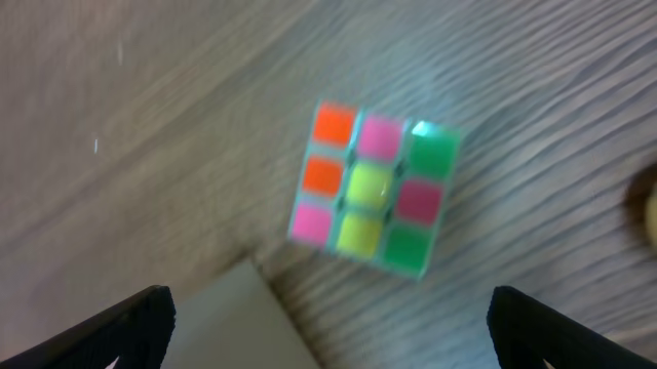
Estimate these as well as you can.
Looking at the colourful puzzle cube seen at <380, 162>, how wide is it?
5.5 cm

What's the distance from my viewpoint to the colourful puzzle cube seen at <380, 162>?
Its depth is about 12.4 cm.

